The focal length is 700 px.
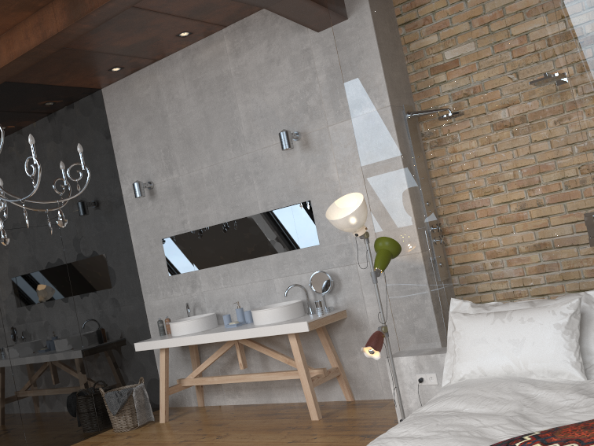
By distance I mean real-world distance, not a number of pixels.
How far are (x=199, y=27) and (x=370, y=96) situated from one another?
6.75ft

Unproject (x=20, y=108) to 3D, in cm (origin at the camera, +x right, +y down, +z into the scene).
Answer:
(-257, -106, 639)

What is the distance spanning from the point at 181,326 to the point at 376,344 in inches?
97.1

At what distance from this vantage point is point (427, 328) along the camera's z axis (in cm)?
460

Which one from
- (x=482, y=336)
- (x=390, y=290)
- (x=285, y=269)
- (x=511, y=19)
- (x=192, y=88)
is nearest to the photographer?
(x=482, y=336)

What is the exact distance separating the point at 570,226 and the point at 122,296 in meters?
4.45

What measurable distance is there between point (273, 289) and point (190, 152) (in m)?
1.55

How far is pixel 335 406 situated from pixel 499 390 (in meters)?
2.41

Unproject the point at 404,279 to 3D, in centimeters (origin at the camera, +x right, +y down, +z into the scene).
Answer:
(71, 38, 467)

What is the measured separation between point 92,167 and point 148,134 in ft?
2.21

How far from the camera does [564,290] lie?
13.4 ft

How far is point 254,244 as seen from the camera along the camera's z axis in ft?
20.3

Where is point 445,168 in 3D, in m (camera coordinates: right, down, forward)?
(0.93, -0.34, 4.44)

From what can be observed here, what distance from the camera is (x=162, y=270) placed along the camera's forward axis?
6.92 m

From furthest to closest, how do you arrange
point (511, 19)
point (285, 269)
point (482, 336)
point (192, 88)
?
point (192, 88), point (285, 269), point (511, 19), point (482, 336)

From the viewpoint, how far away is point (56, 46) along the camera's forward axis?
16.8 feet

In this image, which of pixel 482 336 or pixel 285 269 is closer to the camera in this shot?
pixel 482 336

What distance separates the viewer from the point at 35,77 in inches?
252

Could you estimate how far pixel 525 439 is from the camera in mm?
2346

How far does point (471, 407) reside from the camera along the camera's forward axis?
3.35 m

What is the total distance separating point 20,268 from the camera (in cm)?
607

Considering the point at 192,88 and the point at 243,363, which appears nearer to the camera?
the point at 243,363

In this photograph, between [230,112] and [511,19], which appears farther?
[230,112]
